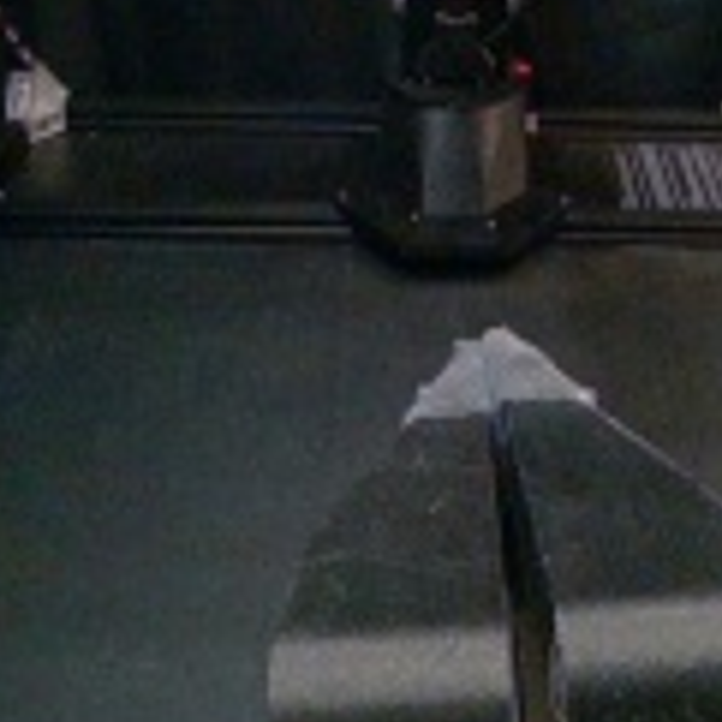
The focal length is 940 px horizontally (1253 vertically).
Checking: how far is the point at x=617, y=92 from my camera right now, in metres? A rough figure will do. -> Close to 0.96m.
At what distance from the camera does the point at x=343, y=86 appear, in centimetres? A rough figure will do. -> Roughly 97cm.
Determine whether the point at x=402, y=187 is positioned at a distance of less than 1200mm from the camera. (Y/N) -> Y
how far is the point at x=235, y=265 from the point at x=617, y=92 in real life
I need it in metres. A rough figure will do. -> It's about 0.44m.
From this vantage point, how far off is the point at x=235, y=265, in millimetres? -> It's roughly 776mm from the lens.
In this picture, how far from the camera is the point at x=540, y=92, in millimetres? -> About 960mm.
